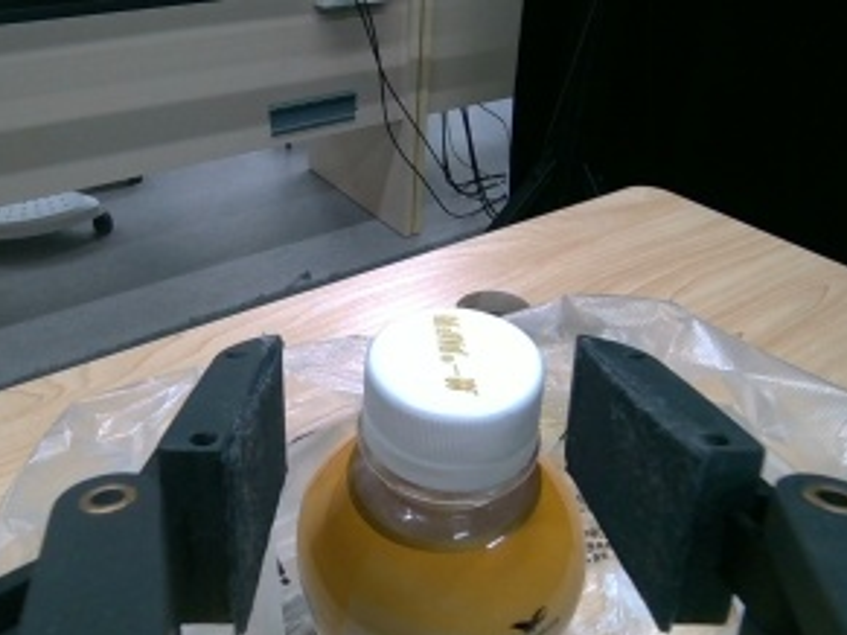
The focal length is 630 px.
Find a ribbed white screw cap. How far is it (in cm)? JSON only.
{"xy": [452, 359], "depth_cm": 10.2}
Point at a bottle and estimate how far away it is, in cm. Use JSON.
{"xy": [440, 534], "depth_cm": 10.7}
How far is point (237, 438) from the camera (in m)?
0.075
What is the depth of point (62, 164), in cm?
119.6
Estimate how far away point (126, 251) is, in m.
1.677
